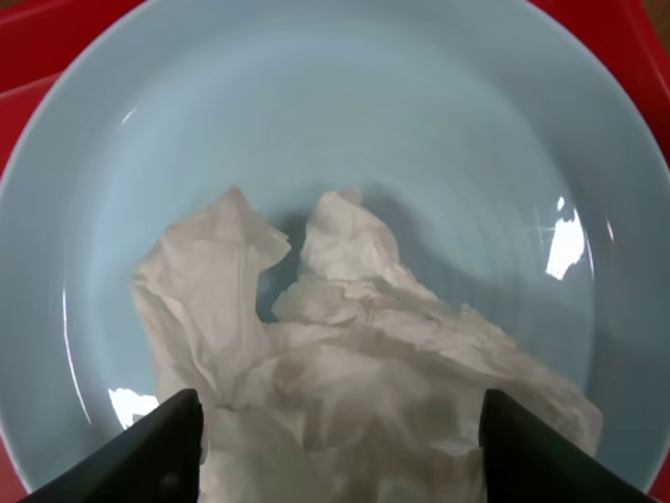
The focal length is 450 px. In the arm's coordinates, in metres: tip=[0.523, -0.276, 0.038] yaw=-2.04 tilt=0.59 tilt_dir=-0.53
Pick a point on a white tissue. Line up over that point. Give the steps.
White tissue: pixel (342, 389)
Where the gripper would land: (340, 413)
Offset right in the image ≈ 0.000 m
Offset up in the image ≈ 0.006 m
Image right, in the arm's axes = (cos(yaw), sin(yaw)) = (cos(-2.04), sin(-2.04)) = (-0.452, -0.892)
Image up, in the arm's axes = (-sin(yaw), cos(yaw)) = (0.892, -0.452)
Move = offset right × image right + offset up × image up = 0.000 × (-0.452, -0.892) + 0.006 × (0.892, -0.452) = (0.005, -0.003) m
New position = tip + move = (0.523, -0.276) + (0.005, -0.003) = (0.528, -0.279) m
Length of the move = √(0.005² + (-0.003)²) = 0.006 m
Lined up before the move (within 0.02 m)? 0.006 < 0.02, so yes
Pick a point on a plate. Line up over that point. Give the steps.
Plate: pixel (438, 104)
Where the gripper would land: (340, 413)
Offset right in the image ≈ 0.031 m
Offset up in the image ≈ 0.087 m
Image right, in the arm's axes = (cos(yaw), sin(yaw)) = (cos(-2.04), sin(-2.04)) = (-0.452, -0.892)
Image up, in the arm's axes = (-sin(yaw), cos(yaw)) = (0.892, -0.452)
Move = offset right × image right + offset up × image up = 0.031 × (-0.452, -0.892) + 0.087 × (0.892, -0.452) = (0.064, -0.067) m
New position = tip + move = (0.523, -0.276) + (0.064, -0.067) = (0.587, -0.343) m
Length of the move = √(0.064² + (-0.067)²) = 0.093 m
Lined up before the move (within 0.02 m)? 0.093 ≥ 0.02, so no
